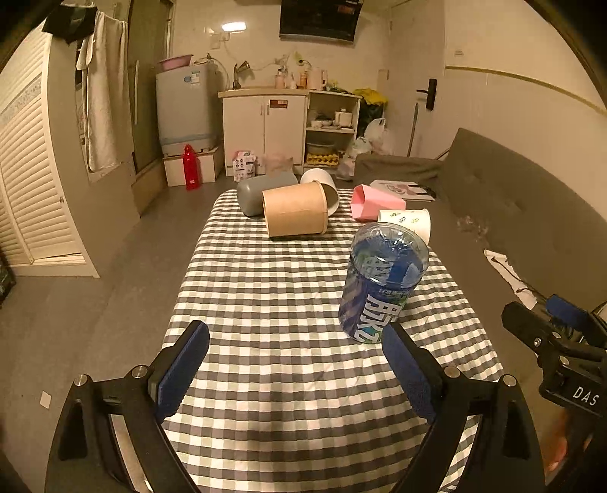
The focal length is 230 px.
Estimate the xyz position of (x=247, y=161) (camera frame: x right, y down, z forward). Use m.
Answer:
(-0.398, -0.819, 1.818)

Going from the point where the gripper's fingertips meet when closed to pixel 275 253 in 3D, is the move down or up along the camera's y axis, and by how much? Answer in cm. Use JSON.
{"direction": "up", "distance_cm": 4.3}

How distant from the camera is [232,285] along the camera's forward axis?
0.28 meters

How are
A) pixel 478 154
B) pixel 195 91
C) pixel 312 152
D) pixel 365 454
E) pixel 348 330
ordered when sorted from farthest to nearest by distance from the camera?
pixel 312 152
pixel 195 91
pixel 478 154
pixel 348 330
pixel 365 454

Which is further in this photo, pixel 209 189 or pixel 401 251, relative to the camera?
pixel 209 189

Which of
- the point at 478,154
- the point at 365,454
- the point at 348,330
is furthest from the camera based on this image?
the point at 478,154

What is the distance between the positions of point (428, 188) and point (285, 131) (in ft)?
4.18

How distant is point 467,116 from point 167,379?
5.318 ft

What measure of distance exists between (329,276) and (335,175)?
195.5 centimetres

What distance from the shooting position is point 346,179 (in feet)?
6.46

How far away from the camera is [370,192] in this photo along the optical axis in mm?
390

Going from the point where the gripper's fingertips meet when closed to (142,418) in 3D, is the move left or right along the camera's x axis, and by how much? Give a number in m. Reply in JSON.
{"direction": "left", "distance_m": 0.044}

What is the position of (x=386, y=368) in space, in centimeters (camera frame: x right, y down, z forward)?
(9.2, 10.9, 20.1)

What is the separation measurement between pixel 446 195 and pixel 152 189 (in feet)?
6.81

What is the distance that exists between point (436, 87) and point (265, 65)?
1.55 meters

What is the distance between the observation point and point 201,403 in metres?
0.17

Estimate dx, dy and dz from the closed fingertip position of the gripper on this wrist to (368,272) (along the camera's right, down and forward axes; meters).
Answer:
(0.058, -0.024, 0.046)

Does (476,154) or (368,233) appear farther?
(476,154)

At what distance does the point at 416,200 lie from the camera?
3.341ft

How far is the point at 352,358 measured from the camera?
8.32 inches

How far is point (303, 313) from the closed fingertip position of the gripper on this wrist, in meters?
0.13

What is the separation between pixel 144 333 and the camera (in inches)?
28.68

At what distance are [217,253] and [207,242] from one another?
0.03m

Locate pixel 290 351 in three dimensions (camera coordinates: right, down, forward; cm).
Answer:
(-0.4, 9.1, 21.6)

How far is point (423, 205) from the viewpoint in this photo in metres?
0.99

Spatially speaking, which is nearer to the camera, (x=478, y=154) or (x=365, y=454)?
(x=365, y=454)

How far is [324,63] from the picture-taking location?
1689mm
